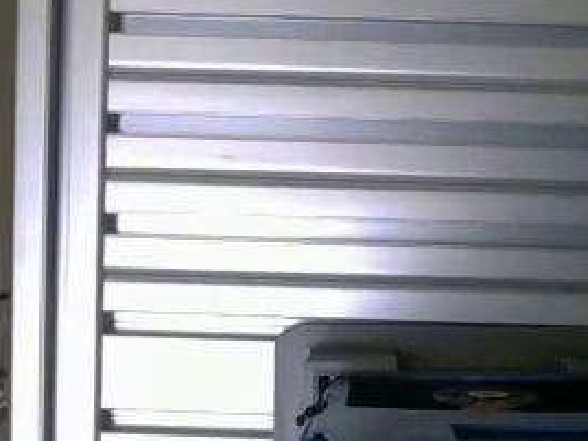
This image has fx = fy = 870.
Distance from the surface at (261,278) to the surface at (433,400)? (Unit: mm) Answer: Roughly 100 millimetres in a straight line.
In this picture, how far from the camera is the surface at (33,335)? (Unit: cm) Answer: 35.0 centimetres or so.
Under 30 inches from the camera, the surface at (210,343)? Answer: Yes
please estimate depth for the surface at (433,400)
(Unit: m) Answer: 0.272 metres.
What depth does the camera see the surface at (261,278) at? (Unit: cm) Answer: Its depth is about 34.6 centimetres.
